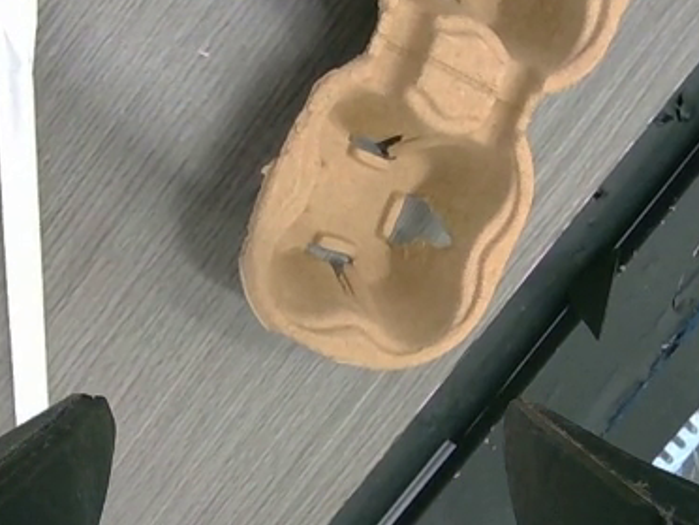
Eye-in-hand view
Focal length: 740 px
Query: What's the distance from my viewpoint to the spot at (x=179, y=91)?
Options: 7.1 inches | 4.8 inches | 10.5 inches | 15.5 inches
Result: 10.5 inches
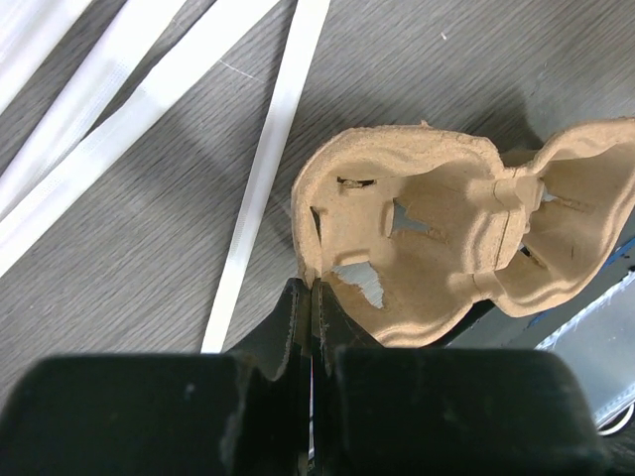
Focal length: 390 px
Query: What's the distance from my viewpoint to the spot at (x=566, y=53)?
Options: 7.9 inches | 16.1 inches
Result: 7.9 inches
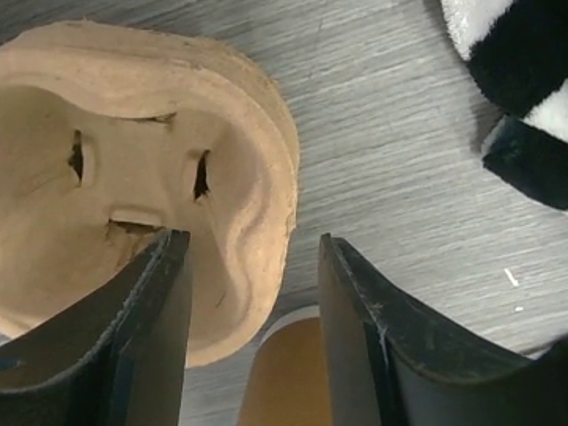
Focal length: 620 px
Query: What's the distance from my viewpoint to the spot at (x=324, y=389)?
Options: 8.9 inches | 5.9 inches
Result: 8.9 inches
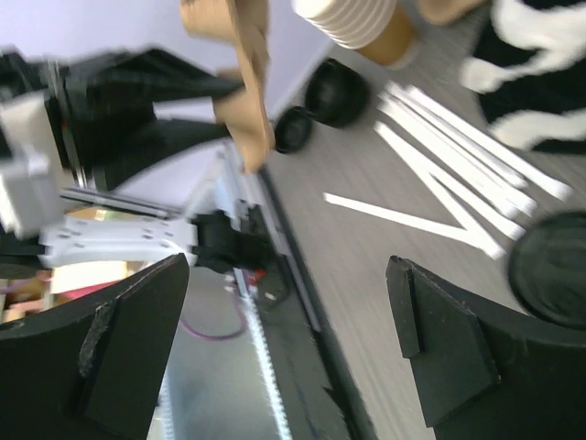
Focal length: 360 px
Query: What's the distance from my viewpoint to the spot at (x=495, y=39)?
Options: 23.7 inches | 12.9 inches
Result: 12.9 inches
